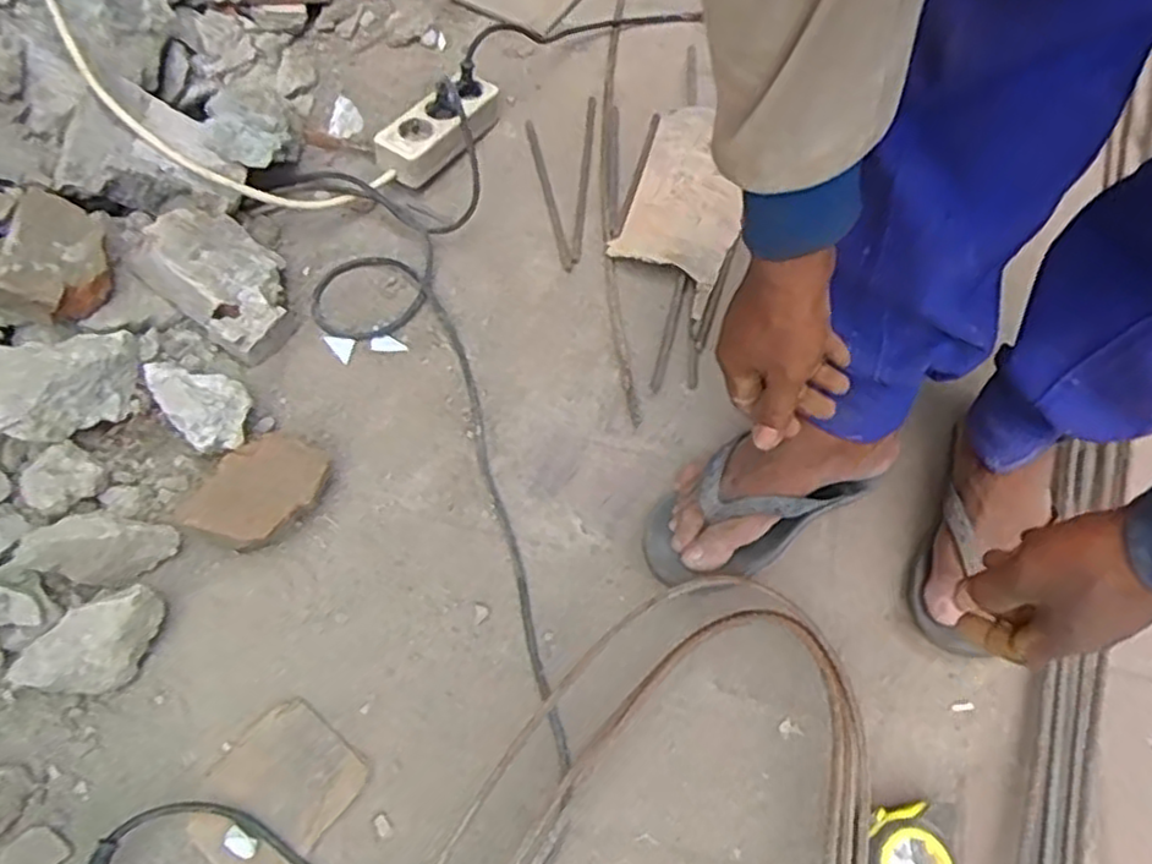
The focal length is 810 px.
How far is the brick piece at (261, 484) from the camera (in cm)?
68.5
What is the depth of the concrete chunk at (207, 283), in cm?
78.2
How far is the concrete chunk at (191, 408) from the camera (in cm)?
72.9
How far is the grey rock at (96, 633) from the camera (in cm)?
61.6
